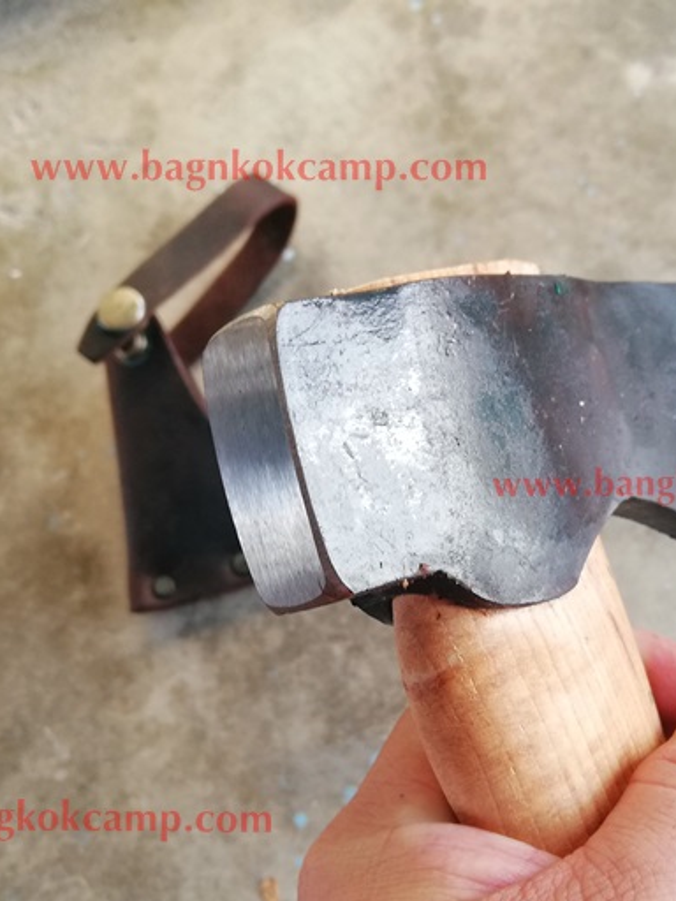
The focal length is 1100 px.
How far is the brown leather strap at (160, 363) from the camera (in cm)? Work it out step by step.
Edges: (229, 185), (176, 607)
True size ≈ 14.3 cm
Size in pixels = √((229 - 176)² + (607 - 185)²) = 425 px
Distance = focal length × true size / size in pixels = 1100 × 14.3 / 425 = 37.0 cm
